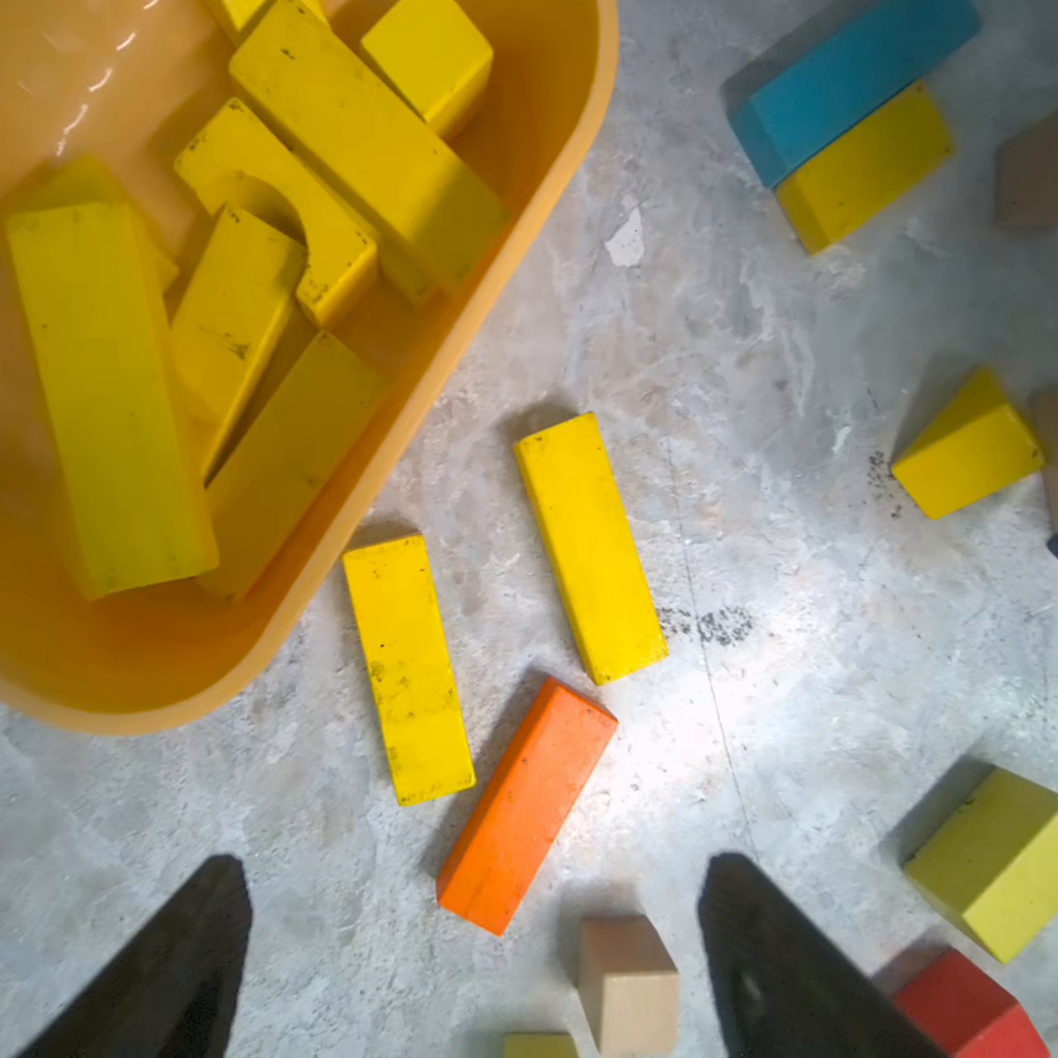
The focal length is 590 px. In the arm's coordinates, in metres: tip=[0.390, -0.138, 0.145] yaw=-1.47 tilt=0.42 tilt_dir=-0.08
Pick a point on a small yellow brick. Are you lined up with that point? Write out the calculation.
Small yellow brick: at (392, 592)
Spot straight below the gripper: (449, 665)
Gap right in the picture ≈ -0.020 m
Gap up in the picture ≈ 0.025 m
Picture right, in the arm's axes = (cos(yaw), sin(yaw)) = (cos(-1.47), sin(-1.47)) = (0.101, -0.995)
Picture up, in the arm's axes = (-sin(yaw), cos(yaw)) = (0.995, 0.101)
Move = gap right × picture right + gap up × picture up = -0.020 × (0.101, -0.995) + 0.025 × (0.995, 0.101) = (0.023, 0.022) m
New position = tip + move = (0.390, -0.138) + (0.023, 0.022) = (0.413, -0.116) m
Length of the move = √(0.023² + 0.022²) = 0.032 m
Lined up (within 0.02 m)? 0.032 ≥ 0.02, so no
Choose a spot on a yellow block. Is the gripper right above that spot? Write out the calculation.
Yellow block: at (563, 465)
Spot straight below the gripper: (449, 665)
Gap right in the picture ≈ 0.042 m
Gap up in the picture ≈ 0.067 m
Picture right, in the arm's axes = (cos(yaw), sin(yaw)) = (cos(-1.47), sin(-1.47)) = (0.101, -0.995)
Picture up, in the arm's axes = (-sin(yaw), cos(yaw)) = (0.995, 0.101)
Move = gap right × picture right + gap up × picture up = 0.042 × (0.101, -0.995) + 0.067 × (0.995, 0.101) = (0.071, -0.035) m
New position = tip + move = (0.390, -0.138) + (0.071, -0.035) = (0.461, -0.173) m
Length of the move = √(0.071² + (-0.035)²) = 0.079 m
Lined up (within 0.02 m)? 0.079 ≥ 0.02, so no
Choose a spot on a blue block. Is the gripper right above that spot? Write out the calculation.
Blue block: at (886, 49)
Spot straight below the gripper: (449, 665)
Gap right in the picture ≈ 0.160 m
Gap up in the picture ≈ 0.207 m
Picture right, in the arm's axes = (cos(yaw), sin(yaw)) = (cos(-1.47), sin(-1.47)) = (0.101, -0.995)
Picture up, in the arm's axes = (-sin(yaw), cos(yaw)) = (0.995, 0.101)
Move = gap right × picture right + gap up × picture up = 0.160 × (0.101, -0.995) + 0.207 × (0.995, 0.101) = (0.222, -0.138) m
New position = tip + move = (0.390, -0.138) + (0.222, -0.138) = (0.612, -0.276) m
Length of the move = √(0.222² + (-0.138)²) = 0.261 m
Lined up (within 0.02 m)? 0.261 ≥ 0.02, so no
